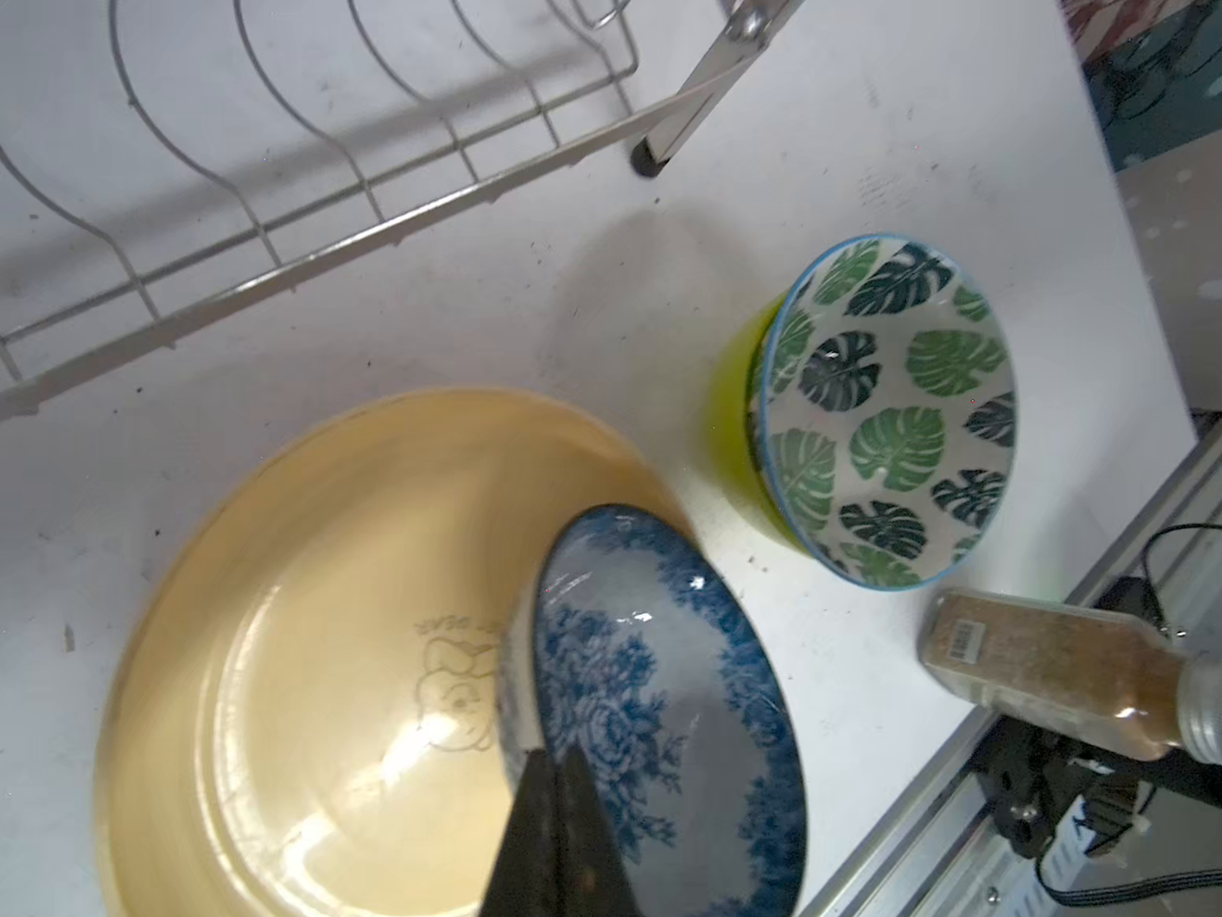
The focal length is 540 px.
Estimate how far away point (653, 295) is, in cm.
25.6
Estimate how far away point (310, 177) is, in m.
0.20
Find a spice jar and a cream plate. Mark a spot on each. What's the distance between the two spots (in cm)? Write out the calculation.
Spice jar: pixel (1056, 667), depth ≈ 25.2 cm
Cream plate: pixel (289, 684), depth ≈ 16.6 cm
Gap in the image plane ≈ 32.0 cm
Depth gap = 25.2 − 16.6 = 8.6 cm
Distance = √(gap in the image plane² + depth gap²) = √(32.0² + 8.6²) = 33.1 cm
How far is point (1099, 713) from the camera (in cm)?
23.6
